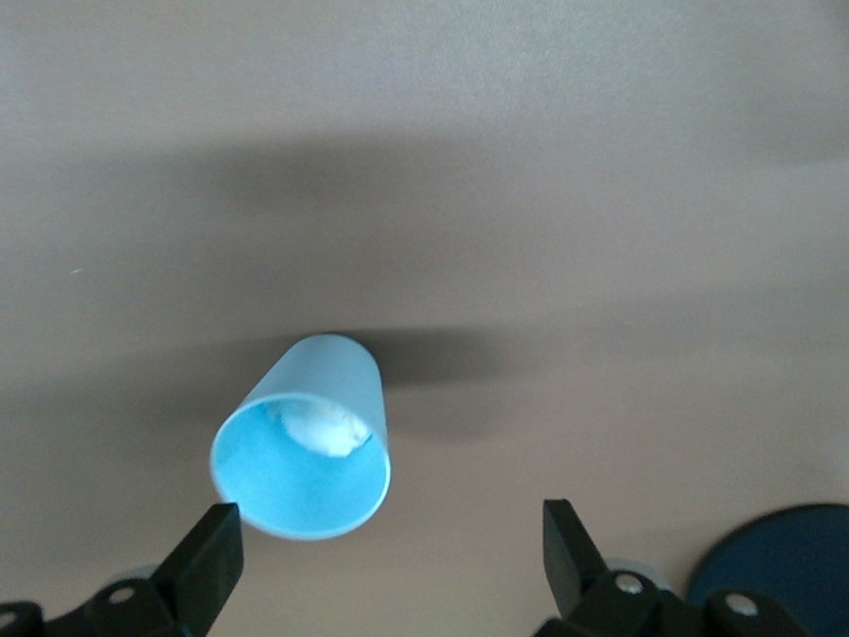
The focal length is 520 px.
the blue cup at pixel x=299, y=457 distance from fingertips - 13.3 cm
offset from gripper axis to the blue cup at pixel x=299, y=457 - 5.9 cm to the left and 2.9 cm down
